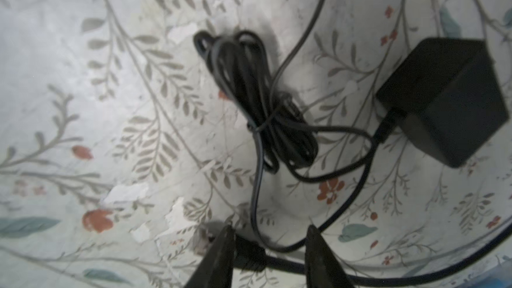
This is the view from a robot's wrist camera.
How far past the fingertips, in the pointing direction, is the black power adapter at <442, 88> in centimeters? Tell me briefly.
Answer:
That'd be 1.2 centimeters.
What's the sideways correction so the jaws line up with the black power adapter at <442, 88> in centimeters? Tell me briefly.
Answer:
6.8 centimeters right, more or less.
To get the black power adapter at <442, 88> straight ahead of the gripper, up or down in its camera view? Tell me briefly.
Answer:
Up, in the camera frame.
